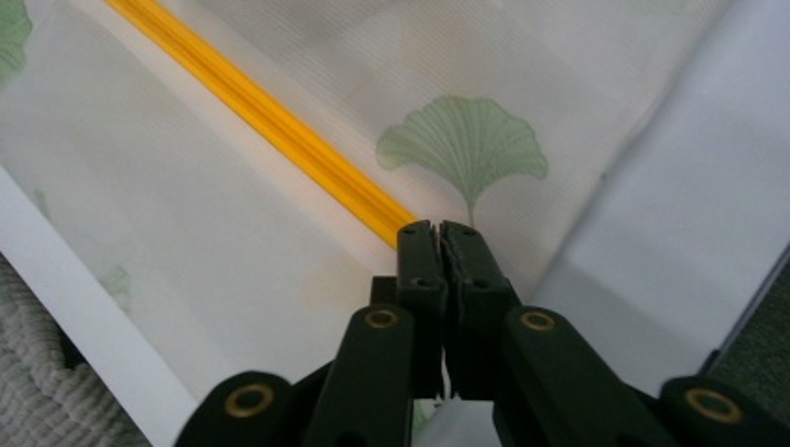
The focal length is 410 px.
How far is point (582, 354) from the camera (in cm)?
6.0
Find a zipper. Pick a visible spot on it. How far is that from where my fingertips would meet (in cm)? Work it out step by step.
Where the fingertips would meet: pixel (426, 247), depth ~ 11.2 cm
Zipper: pixel (280, 120), depth ~ 16.2 cm
Ahead = object depth - fingertip depth = 16.2 - 11.2 = 5.0 cm
Right of the fingertips ~ -5.5 cm
Down from the fingertips ~ -4.8 cm
Distance = sqrt(ahead**2 + right**2 + down**2) = sqrt(5.0**2 + (-5.5)**2 + (-4.8)**2) = 8.8 cm
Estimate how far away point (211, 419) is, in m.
0.051
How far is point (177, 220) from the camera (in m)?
0.166
